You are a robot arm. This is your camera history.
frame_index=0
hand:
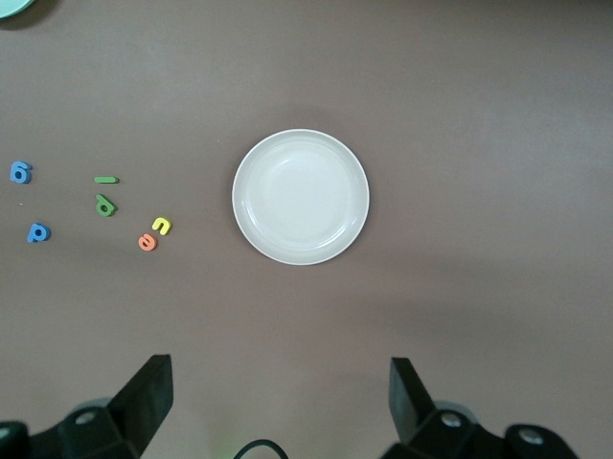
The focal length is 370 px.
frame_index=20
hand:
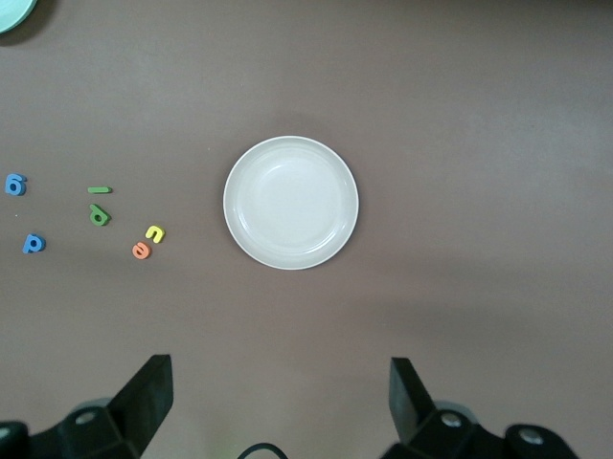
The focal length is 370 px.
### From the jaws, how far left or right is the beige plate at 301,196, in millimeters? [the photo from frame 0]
Estimate: 3 mm right.

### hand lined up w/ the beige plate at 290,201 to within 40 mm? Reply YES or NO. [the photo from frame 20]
NO

